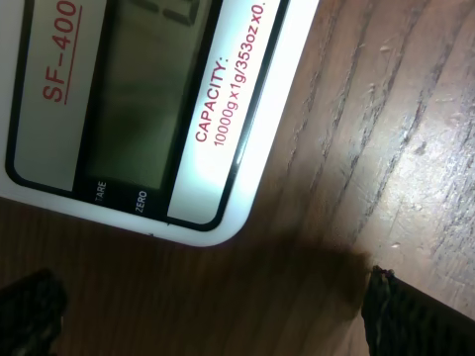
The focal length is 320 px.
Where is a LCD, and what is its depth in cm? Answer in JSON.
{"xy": [158, 25], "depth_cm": 7.2}
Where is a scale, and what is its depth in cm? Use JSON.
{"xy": [90, 107], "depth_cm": 7.6}
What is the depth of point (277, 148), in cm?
9.4
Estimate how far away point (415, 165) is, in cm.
9.1
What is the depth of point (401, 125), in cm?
8.9
